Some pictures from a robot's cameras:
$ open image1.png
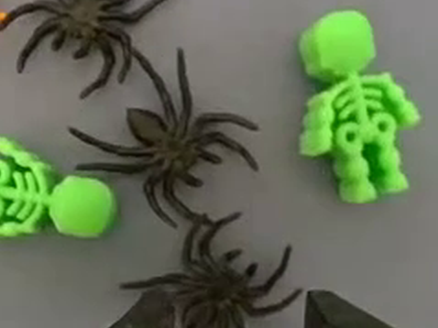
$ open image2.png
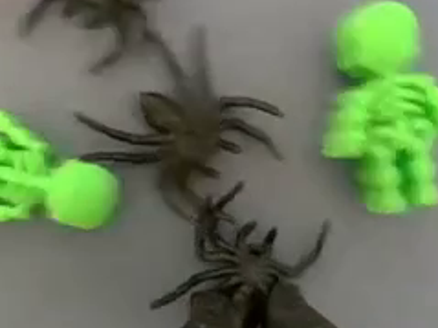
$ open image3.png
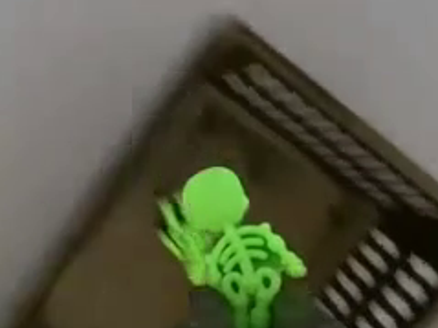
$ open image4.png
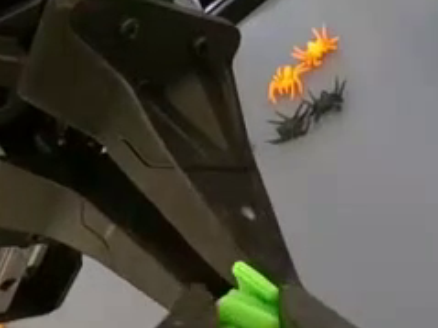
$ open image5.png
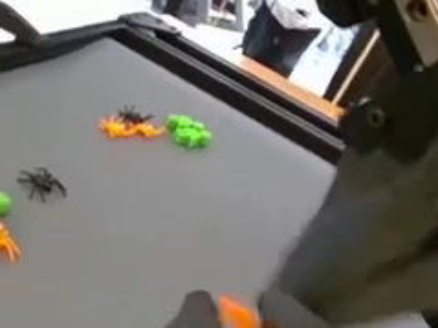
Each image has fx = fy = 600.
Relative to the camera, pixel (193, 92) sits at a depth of 64.2 cm.
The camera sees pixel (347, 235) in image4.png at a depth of 30.4 cm.
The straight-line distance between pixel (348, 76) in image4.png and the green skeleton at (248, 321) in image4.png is 29.6 cm.
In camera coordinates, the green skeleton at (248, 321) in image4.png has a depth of 10.1 cm.
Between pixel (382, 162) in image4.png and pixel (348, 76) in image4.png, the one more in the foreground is pixel (382, 162) in image4.png.
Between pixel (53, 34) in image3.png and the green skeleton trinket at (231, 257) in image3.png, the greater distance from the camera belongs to pixel (53, 34) in image3.png.
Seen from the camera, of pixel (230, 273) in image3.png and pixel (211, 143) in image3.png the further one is pixel (211, 143) in image3.png.
